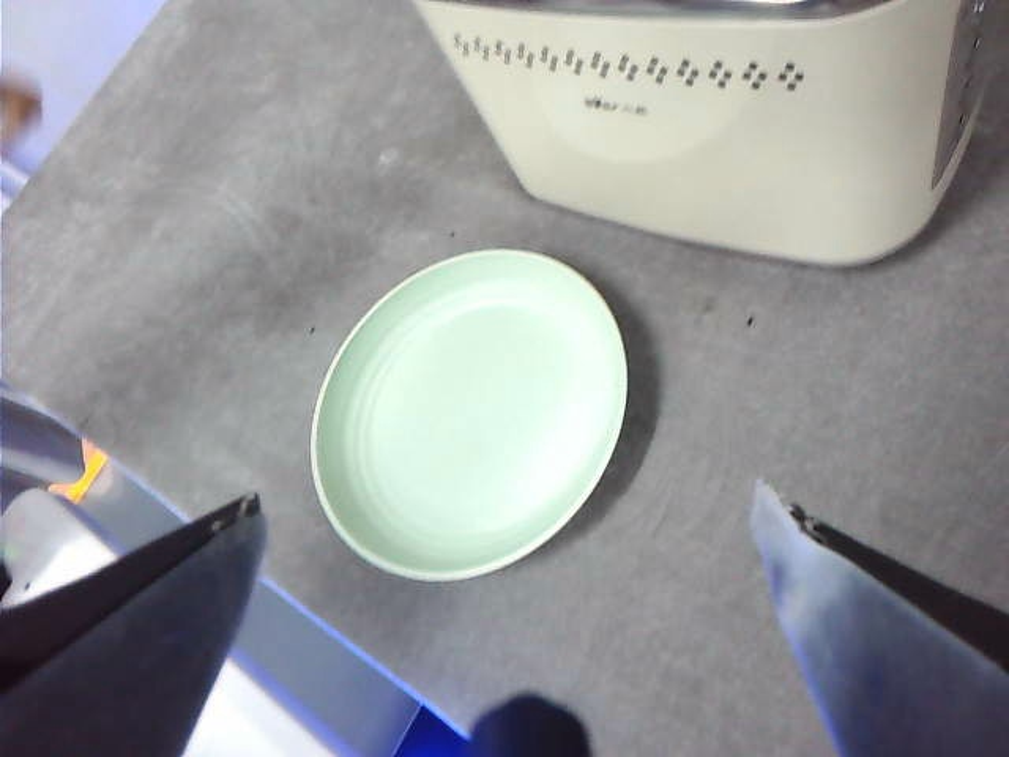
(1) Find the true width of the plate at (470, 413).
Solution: roughly 19.9 cm
